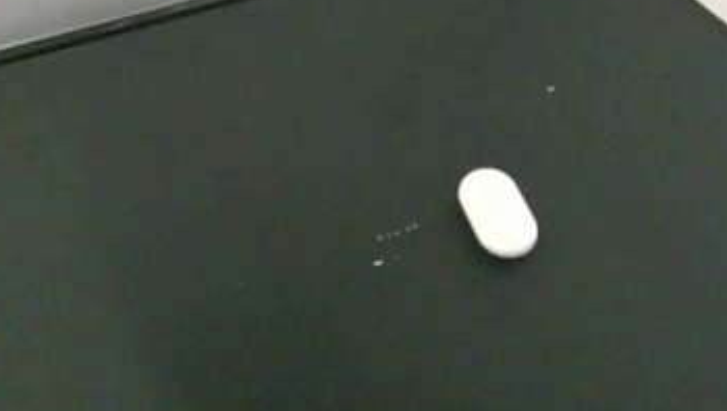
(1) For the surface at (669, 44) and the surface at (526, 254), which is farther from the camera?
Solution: the surface at (669, 44)
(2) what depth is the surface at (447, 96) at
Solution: 69.5 cm
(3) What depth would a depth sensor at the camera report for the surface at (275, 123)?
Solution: 65.0 cm
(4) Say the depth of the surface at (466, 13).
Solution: 76.6 cm
